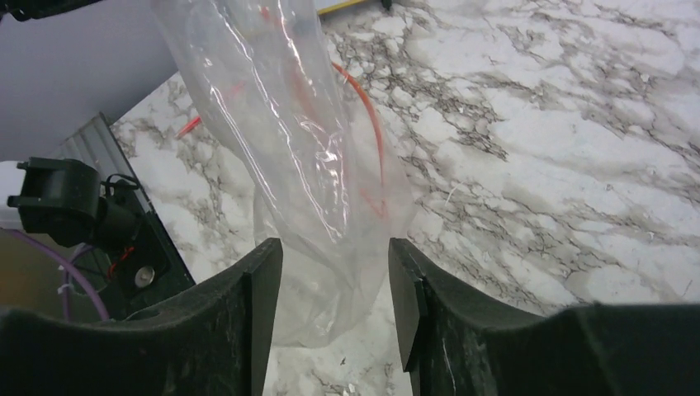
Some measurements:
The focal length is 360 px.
> Estimate depth: the point at (655, 124). I need it in centimeters. Roughly is fine.
38 cm.
> Check which of the point at (432, 159) and the point at (446, 362) is farther from the camera.
The point at (432, 159).
> I'm checking: the point at (551, 256) further than 15 cm from the camera? (yes/no)
Yes.
> Between the point at (333, 18) and the point at (551, 256), what's the distance, in centimeters? Roughly is fine.
49 cm.
> Can you tell if the point at (416, 223) is more than 19 cm away from the camera? (yes/no)
Yes.
